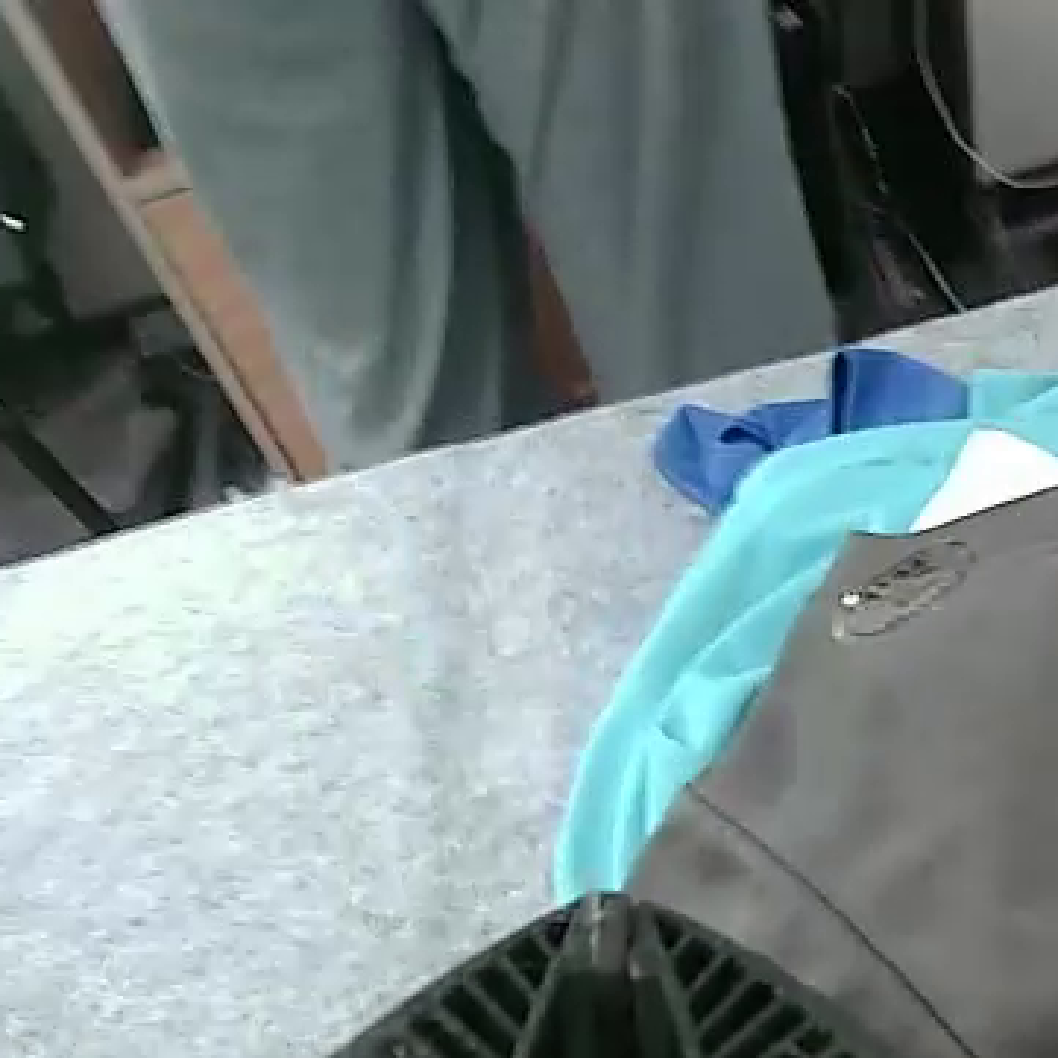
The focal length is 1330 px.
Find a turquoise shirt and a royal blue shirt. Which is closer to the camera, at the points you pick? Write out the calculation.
Turquoise shirt: at (710, 628), depth ≈ 36.2 cm
Royal blue shirt: at (798, 411), depth ≈ 45.5 cm
Depths: 36.2 < 45.5
Answer: turquoise shirt
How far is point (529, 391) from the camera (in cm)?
103.7
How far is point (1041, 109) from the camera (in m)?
1.80
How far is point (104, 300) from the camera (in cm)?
203.1
